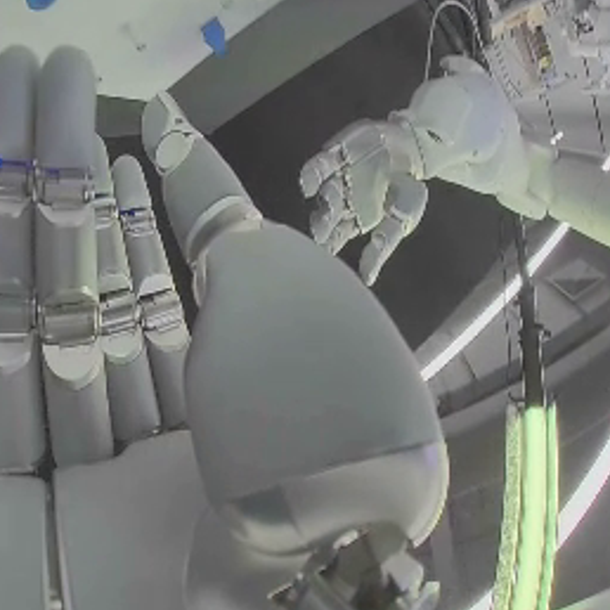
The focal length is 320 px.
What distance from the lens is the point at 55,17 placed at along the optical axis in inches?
4.35

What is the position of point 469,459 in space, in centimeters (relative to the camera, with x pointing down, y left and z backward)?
(109.6, -146.9, -261.7)

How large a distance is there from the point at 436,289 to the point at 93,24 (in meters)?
1.467

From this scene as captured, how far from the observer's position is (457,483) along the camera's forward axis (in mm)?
2581

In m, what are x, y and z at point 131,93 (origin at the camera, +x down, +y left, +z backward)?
(-0.181, 0.180, -0.271)

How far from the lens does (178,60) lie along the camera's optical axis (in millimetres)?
271

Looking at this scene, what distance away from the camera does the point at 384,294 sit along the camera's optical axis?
129.0cm

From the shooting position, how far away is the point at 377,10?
511mm

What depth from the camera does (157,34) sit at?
0.202 meters

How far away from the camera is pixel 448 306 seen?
1469 millimetres

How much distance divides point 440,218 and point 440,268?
179 mm

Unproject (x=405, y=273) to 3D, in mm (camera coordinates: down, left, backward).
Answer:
(-96, -419, -1317)

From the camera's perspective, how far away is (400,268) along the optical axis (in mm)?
1302

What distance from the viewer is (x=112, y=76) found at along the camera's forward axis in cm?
21.6

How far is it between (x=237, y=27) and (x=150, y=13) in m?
0.136
